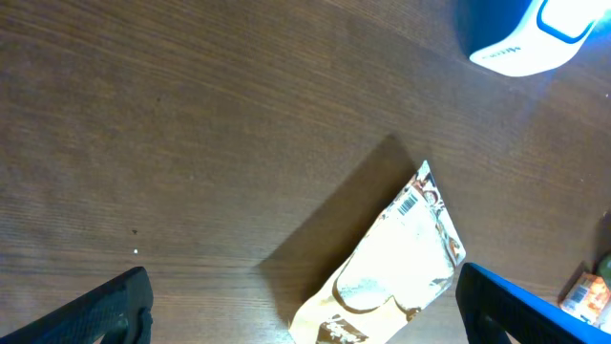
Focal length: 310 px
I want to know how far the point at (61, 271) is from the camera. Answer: Around 235 mm
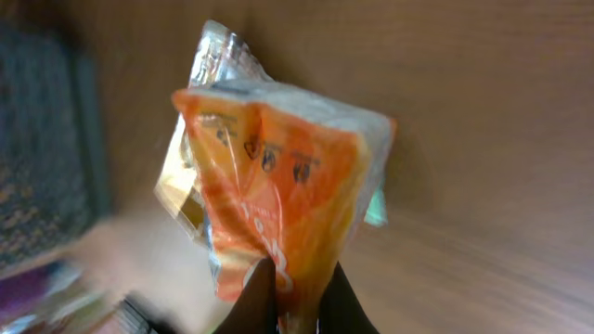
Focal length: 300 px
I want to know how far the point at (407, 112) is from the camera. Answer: Around 243 mm
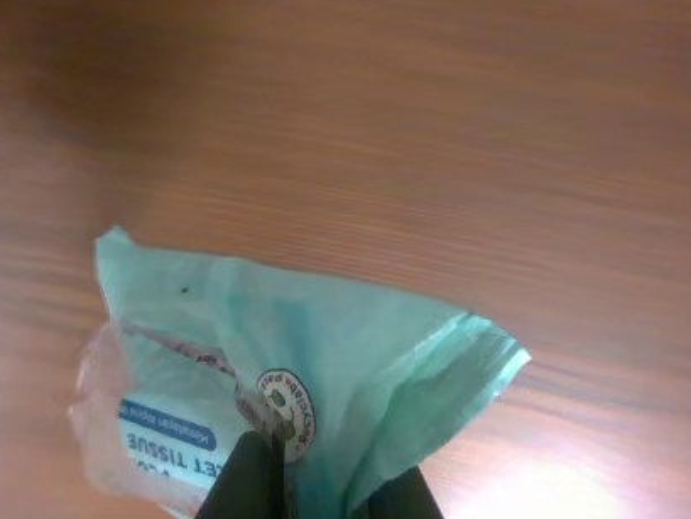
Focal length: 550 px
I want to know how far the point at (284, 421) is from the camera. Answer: Around 84 mm
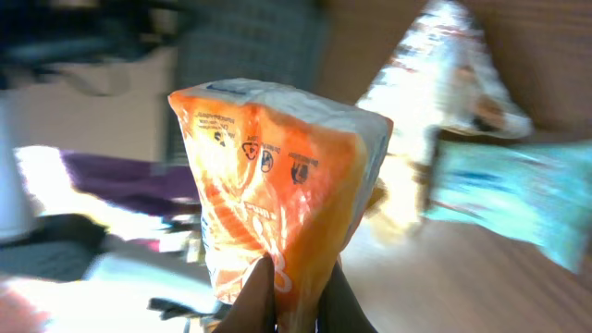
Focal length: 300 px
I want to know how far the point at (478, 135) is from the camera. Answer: Around 248 mm
